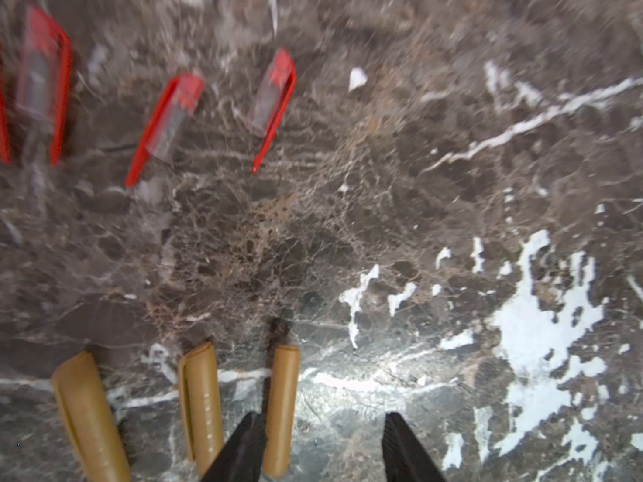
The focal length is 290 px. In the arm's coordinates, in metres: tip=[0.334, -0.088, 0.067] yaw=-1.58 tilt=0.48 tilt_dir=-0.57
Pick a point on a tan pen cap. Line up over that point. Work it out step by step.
Tan pen cap: pixel (77, 384)
Where the gripper would land: (291, 367)
Error right in the picture ≈ -0.087 m
Error up in the picture ≈ 0.003 m
Picture right, in the arm's axes = (cos(yaw), sin(yaw)) = (cos(-1.58), sin(-1.58)) = (-0.009, -1.000)
Picture up, in the arm's axes = (-sin(yaw), cos(yaw)) = (1.000, -0.009)
Move = error right * picture right + error up * picture up = -0.087 * (-0.009, -1.000) + 0.003 * (1.000, -0.009) = (0.004, 0.087) m
Goal = tip + move = (0.334, -0.088) + (0.004, 0.087) = (0.338, -0.001) m
Distance to move = sqrt(0.004^2 + 0.087^2) = 0.087 m
Already lined up (within 0.02 m)? 0.087 >= 0.02, so no
